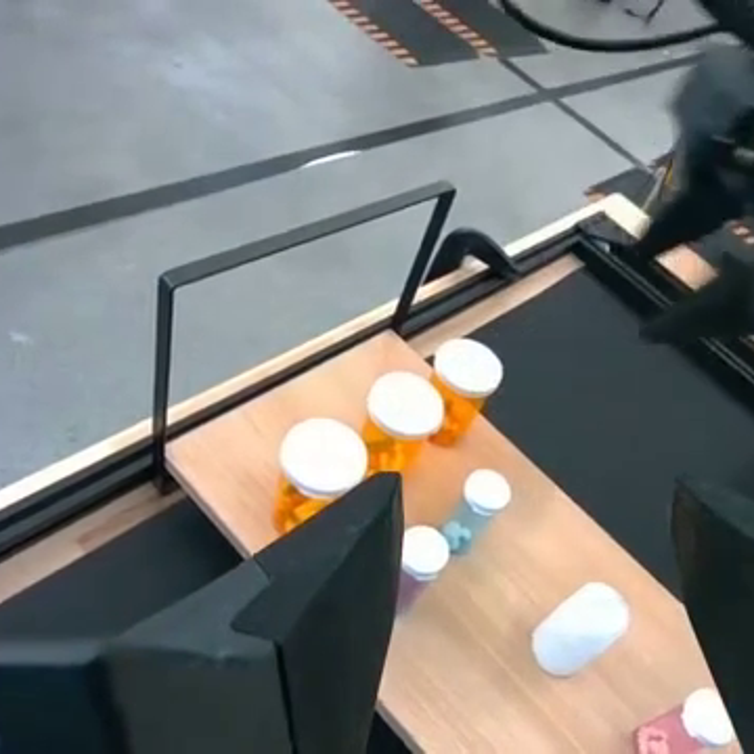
**With the gripper at the image centre, which of its sides is less likely to bump the white bottle located at (585, 625), left or right?**
Left

**To come at the broad white cap located at (403, 398) from its side facing away from the gripper, should you approach it from its left or right, in the camera's view?**
Left

**If the image were rotated 180 degrees, which side of the white bottle located at (585, 625) would the broad white cap located at (403, 398) be on, right or left?**
Right

